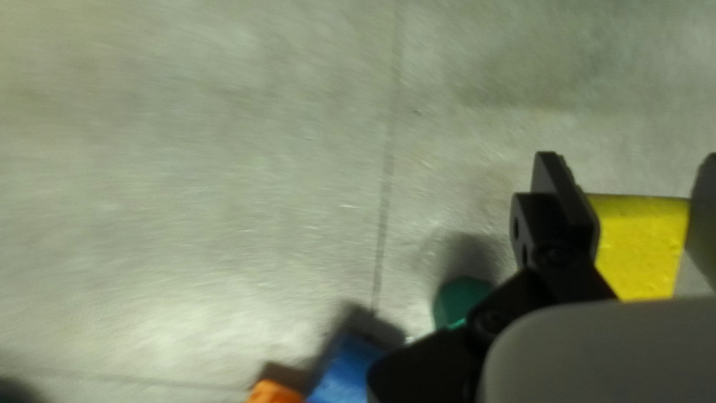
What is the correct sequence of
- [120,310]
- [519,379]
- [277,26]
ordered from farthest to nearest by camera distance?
[120,310], [277,26], [519,379]

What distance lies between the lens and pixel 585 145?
0.262 metres

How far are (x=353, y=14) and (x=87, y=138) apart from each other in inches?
5.52

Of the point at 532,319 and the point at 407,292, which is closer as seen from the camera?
the point at 532,319

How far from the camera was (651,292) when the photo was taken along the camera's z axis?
16.9 cm

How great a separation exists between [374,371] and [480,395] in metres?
0.029

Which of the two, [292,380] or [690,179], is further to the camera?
[292,380]

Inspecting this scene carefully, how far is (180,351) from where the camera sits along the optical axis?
1.011 ft

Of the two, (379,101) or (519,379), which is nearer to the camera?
(519,379)

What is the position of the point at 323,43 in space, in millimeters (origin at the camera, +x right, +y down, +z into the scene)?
(-16, -74, 252)

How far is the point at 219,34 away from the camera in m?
0.254

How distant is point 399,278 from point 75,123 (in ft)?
0.571

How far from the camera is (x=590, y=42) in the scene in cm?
24.6

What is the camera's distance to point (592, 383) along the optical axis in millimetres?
69

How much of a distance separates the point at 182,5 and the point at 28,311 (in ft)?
0.589

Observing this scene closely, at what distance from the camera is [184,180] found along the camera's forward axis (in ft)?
0.910

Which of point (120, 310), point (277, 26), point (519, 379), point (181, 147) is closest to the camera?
point (519, 379)

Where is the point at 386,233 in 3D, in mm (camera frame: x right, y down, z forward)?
(15, 16, 281)

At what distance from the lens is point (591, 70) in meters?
0.250

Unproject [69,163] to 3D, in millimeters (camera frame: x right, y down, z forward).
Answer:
(-138, -19, 278)

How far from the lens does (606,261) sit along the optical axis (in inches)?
6.50

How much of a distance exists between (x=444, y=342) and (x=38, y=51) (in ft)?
0.800

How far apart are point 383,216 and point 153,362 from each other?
14.9 cm
